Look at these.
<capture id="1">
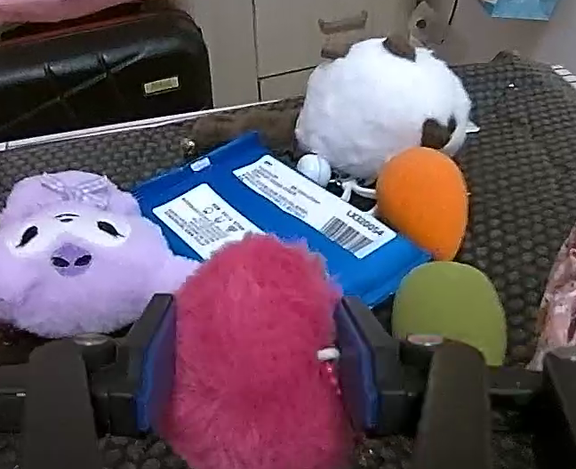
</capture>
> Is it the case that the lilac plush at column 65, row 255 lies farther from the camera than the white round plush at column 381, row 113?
No.
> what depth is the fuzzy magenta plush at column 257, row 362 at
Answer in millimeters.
Seen from the camera, the fuzzy magenta plush at column 257, row 362 lies at a depth of 139 mm.
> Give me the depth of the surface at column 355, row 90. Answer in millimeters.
Seen from the camera, the surface at column 355, row 90 lies at a depth of 308 mm.
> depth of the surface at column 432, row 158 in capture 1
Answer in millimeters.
Relative to the camera, the surface at column 432, row 158 in capture 1 sits at a depth of 288 mm.
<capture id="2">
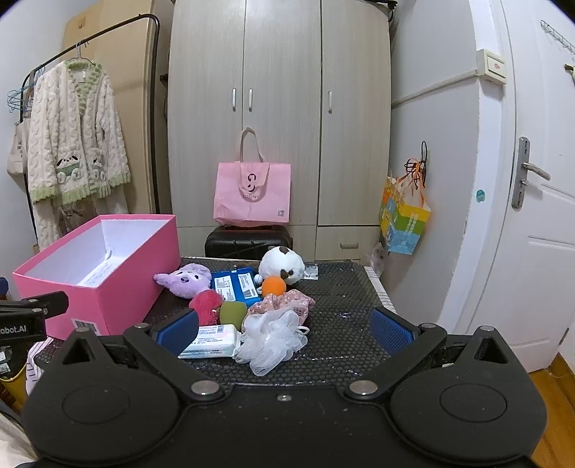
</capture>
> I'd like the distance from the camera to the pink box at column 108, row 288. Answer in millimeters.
The pink box at column 108, row 288 has a depth from the camera of 281 mm.
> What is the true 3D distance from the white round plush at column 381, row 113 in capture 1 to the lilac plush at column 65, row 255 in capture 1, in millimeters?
The distance from the white round plush at column 381, row 113 in capture 1 to the lilac plush at column 65, row 255 in capture 1 is 155 mm.
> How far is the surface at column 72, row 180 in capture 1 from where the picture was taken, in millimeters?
The surface at column 72, row 180 in capture 1 is at a depth of 288 mm.
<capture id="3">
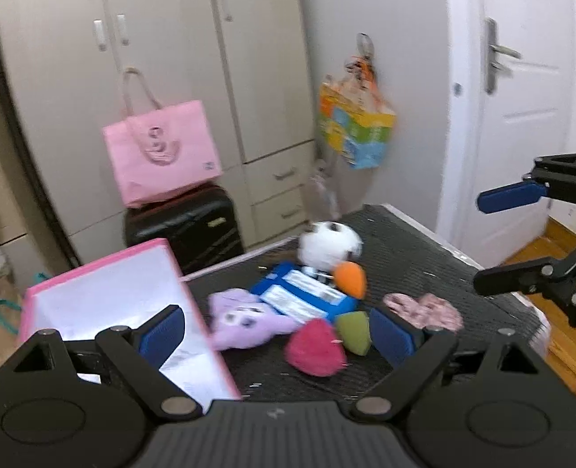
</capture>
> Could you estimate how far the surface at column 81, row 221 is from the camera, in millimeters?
Seen from the camera, the surface at column 81, row 221 lies at a depth of 973 mm.
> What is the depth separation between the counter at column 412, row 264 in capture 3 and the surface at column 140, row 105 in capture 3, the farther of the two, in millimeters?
The front-to-back separation from the counter at column 412, row 264 in capture 3 back to the surface at column 140, row 105 in capture 3 is 446 mm.
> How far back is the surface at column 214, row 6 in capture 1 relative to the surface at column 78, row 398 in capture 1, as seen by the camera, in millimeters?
The depth of the surface at column 214, row 6 in capture 1 exceeds that of the surface at column 78, row 398 in capture 1 by 1002 mm.
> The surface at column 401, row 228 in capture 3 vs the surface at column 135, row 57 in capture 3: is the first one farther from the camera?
No.
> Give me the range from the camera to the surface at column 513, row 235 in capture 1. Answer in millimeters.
Seen from the camera, the surface at column 513, row 235 in capture 1 lies at a depth of 303 mm.
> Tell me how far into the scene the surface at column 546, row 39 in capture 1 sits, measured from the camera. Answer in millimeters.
The surface at column 546, row 39 in capture 1 sits 931 mm from the camera.
